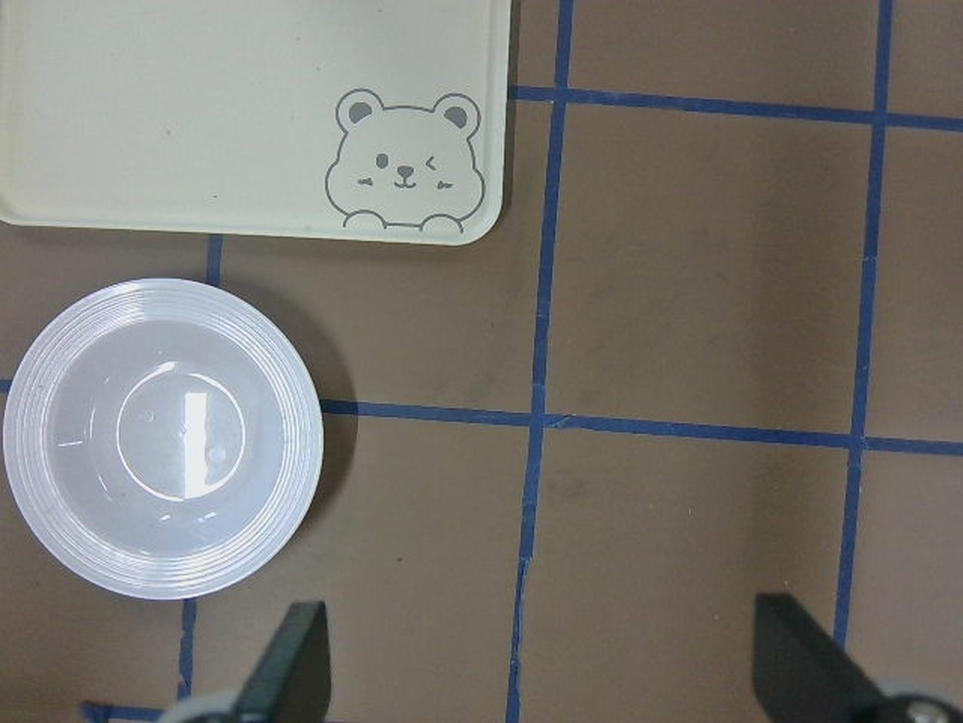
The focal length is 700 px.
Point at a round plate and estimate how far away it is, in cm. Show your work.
Position in the image: (161, 422)
Edge pixels: (49, 325), (276, 552)
Size in pixels = sqrt((276 - 49)**2 + (552 - 325)**2) = 321 px
Physical size ~ 22.3 cm
Distance from the camera = focal length * physical size / size in pixels = 700 * 22.3 / 321 = 48.6 cm
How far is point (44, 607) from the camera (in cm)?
51.7
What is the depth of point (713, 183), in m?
0.52
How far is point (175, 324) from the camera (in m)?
0.49
